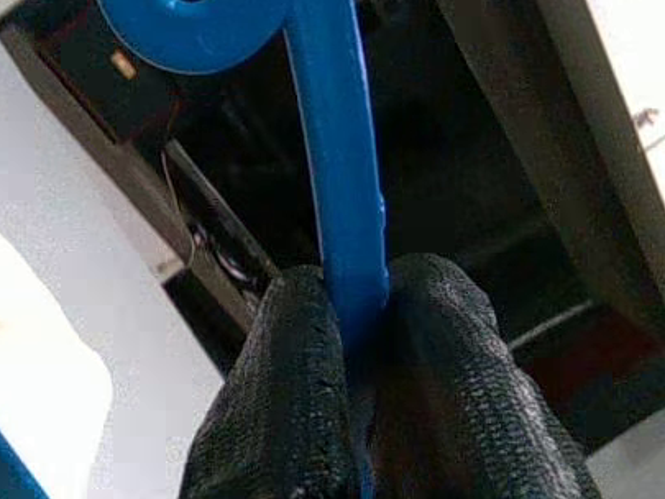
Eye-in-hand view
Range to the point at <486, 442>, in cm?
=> Measured from the camera, the point at <486, 442> is 6.2 cm away.
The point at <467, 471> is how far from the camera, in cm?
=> Looking through the camera, the point at <467, 471> is about 6.1 cm away.
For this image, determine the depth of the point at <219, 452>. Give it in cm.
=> The range from the camera to the point at <219, 452> is 6.5 cm.
